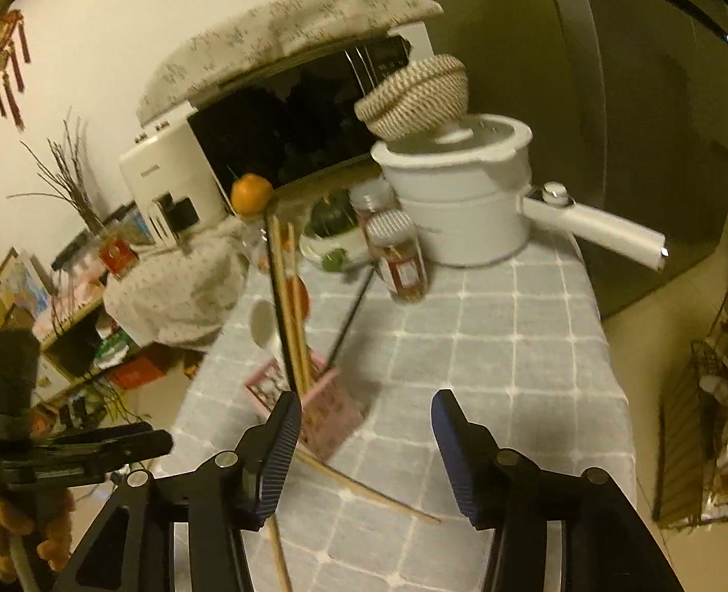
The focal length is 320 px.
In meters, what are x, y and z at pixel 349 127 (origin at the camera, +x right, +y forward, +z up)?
(-0.030, 0.556, 0.328)

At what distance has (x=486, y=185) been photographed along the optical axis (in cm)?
34.4

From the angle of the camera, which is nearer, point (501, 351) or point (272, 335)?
point (272, 335)

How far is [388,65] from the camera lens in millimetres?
486

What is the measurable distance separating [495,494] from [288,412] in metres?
0.072

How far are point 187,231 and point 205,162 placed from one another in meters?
0.170

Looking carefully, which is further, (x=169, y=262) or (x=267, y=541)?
(x=169, y=262)

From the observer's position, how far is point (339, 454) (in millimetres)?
301

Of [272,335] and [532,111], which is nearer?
[272,335]

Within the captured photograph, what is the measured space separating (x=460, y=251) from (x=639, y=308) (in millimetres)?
631

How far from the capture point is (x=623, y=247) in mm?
267

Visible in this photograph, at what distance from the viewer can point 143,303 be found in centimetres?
68.5

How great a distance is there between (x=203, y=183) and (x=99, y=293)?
510mm

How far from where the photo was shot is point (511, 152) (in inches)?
12.04

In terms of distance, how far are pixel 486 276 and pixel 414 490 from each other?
295 mm

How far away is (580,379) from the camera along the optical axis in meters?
0.267

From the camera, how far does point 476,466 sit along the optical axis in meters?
0.074

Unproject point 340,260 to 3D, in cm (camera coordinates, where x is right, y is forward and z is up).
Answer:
(-3.4, 46.2, 5.2)

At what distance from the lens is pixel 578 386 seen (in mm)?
263

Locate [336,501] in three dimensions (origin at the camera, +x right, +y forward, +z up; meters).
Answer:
(-0.028, 0.262, -0.199)

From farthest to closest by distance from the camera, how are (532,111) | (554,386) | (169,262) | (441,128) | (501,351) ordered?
1. (169,262)
2. (532,111)
3. (441,128)
4. (501,351)
5. (554,386)

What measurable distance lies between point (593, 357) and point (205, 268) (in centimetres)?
74.2

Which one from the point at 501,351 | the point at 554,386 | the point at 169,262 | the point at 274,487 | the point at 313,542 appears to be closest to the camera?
the point at 274,487
